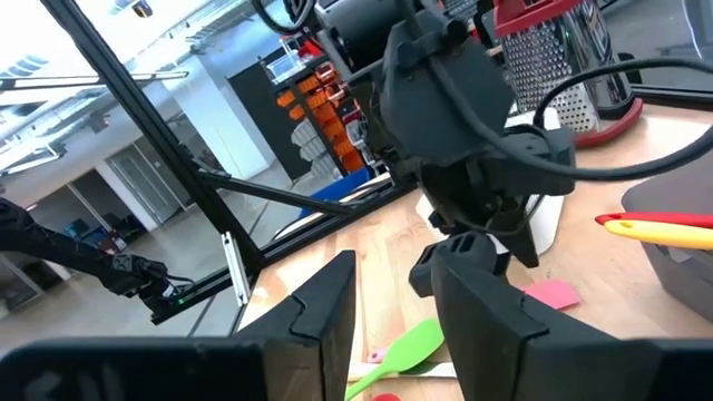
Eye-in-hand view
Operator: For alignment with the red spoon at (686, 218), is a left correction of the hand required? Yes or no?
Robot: No.
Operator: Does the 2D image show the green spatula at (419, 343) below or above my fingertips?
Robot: In the 2D image, the green spatula at (419, 343) is below the fingertips.
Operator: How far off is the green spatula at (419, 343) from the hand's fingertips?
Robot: The gap is 27.7 cm.
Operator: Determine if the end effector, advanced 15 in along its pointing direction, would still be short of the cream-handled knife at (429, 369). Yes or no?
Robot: No.
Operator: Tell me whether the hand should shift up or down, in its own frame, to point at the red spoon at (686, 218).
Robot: In the tool frame, the vertical direction toward the red spoon at (686, 218) is down.
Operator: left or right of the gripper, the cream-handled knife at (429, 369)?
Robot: Right, as far as I can tell.
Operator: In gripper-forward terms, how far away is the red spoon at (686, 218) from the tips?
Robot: 10.3 cm more.
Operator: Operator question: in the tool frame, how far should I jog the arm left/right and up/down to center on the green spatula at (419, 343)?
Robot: It's 4.9 cm right and 19.8 cm down in the gripper's frame.
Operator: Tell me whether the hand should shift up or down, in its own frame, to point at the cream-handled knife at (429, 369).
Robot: Move down.
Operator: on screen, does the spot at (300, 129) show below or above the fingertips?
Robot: In the photo, the spot at (300, 129) is above the fingertips.
